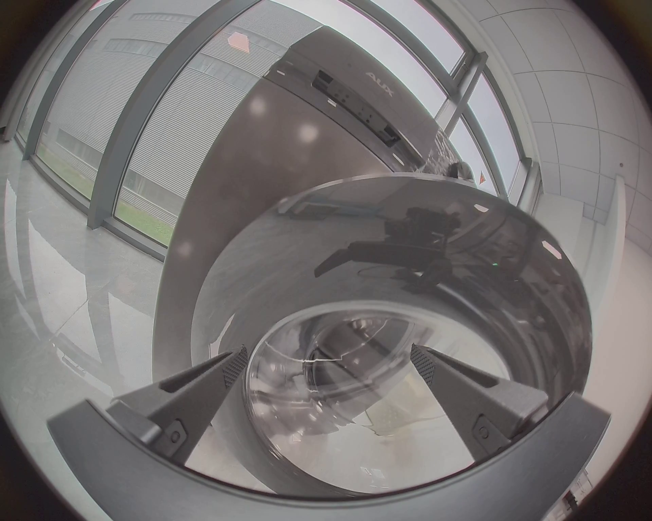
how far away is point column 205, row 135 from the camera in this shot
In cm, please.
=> 64.7 centimetres
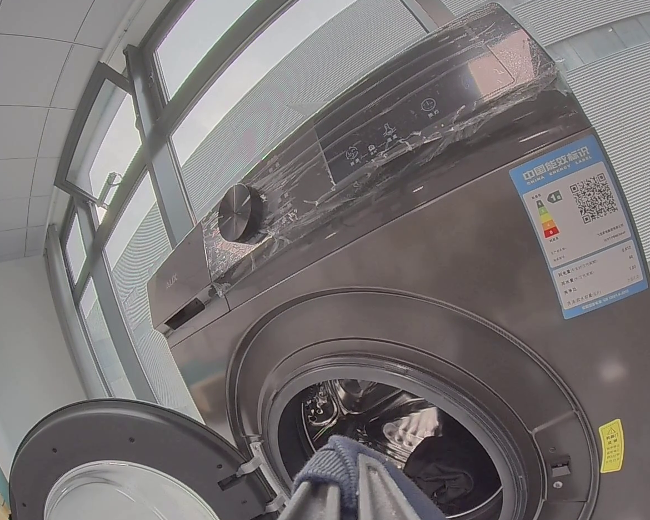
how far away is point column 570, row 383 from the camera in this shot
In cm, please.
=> 15.7 centimetres
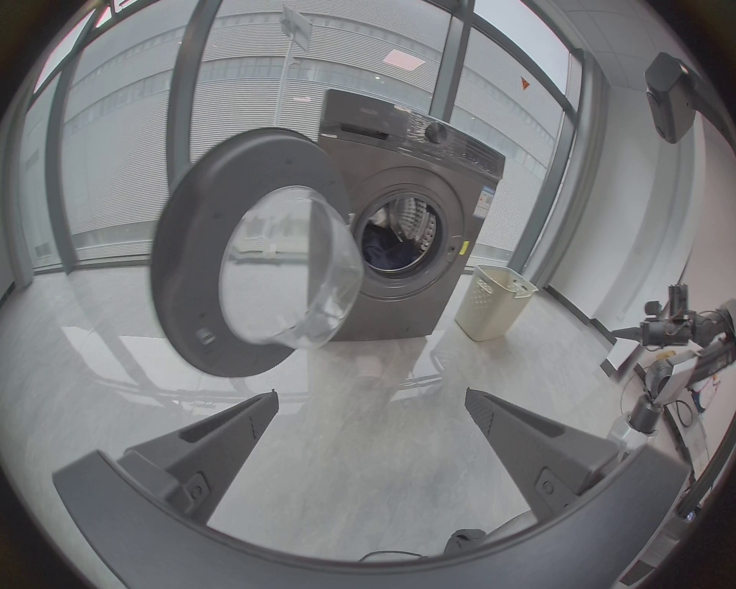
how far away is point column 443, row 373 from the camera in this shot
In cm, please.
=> 78.4 centimetres
